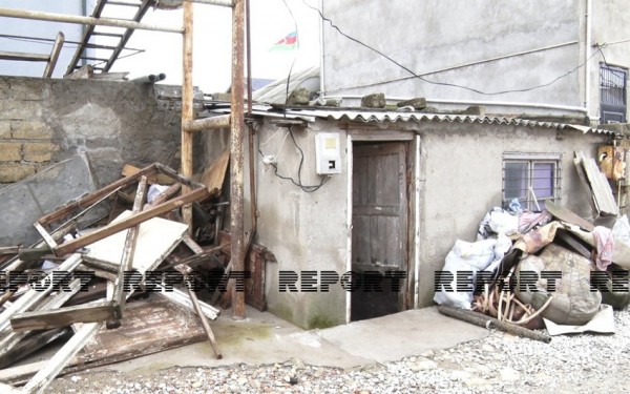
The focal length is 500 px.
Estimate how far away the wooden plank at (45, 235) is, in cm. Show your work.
Edges: (35, 222), (55, 248)
True size ≈ 39.0 cm
Size in pixels = sqrt((55 - 35)^2 + (248 - 222)^2) = 33 px
Distance from the camera = focal length * true size / size in pixels = 500 * 39.0 / 33 = 590.9 cm
